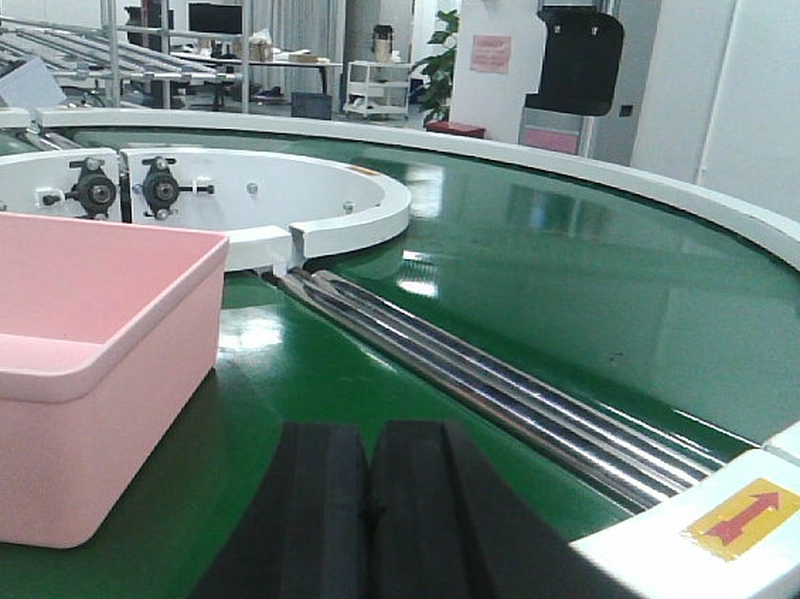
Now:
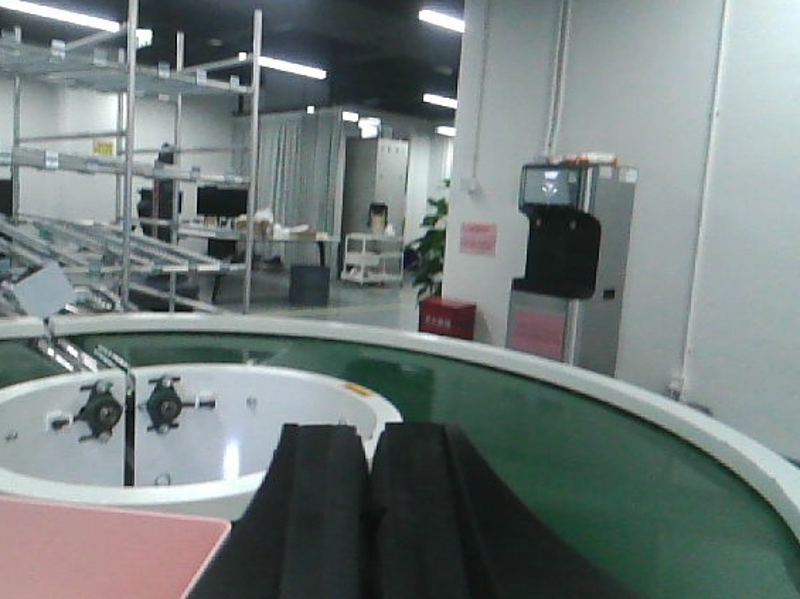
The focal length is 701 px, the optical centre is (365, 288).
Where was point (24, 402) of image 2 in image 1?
[11, 173]
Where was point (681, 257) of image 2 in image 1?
[706, 68]
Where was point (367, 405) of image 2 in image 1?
[374, 183]
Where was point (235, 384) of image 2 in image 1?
[235, 168]
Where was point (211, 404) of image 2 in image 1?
[210, 189]
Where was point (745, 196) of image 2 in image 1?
out of view
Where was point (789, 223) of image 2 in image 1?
out of view
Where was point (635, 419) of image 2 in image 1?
[653, 203]
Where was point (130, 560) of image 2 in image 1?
[124, 279]
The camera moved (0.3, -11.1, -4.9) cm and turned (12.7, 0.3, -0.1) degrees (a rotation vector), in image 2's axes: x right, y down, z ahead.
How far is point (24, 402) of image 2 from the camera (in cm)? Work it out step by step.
Same point in image 1: (11, 173)
Lens distortion: small
Corrected for the turn = (11, 173) rotated by (-12.7, -0.3, 0.1) degrees = (11, 329)
Disparity in y = 329 − 402 = -73 px
Pixels from centre = 329 − 288 = 41 px
Depth = (focal length × move down − pixels from centre × move ahead) ÷ disparity = (701 × (-11.1) − 41 × (-4.9)) ÷ (-73) = (-7781.1 − (-200.9)) ÷ (-73) = -7580.2 ÷ (-73) = 103.8 cm
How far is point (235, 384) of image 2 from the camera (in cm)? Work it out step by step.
Same point in image 1: (235, 168)
Lens distortion: small
Corrected for the turn = (235, 168) rotated by (-12.7, -0.3, 0.1) degrees = (233, 324)
Disparity in y = 324 − 384 = -60 px
Pixels from centre = 324 − 288 = 36 px
Depth = (focal length × move down − pixels from centre × move ahead) ÷ disparity = (701 × (-11.1) − 36 × (-4.9)) ÷ (-60) = (-7781.1 − (-176.4)) ÷ (-60) = -7604.7 ÷ (-60) = 126.7 cm
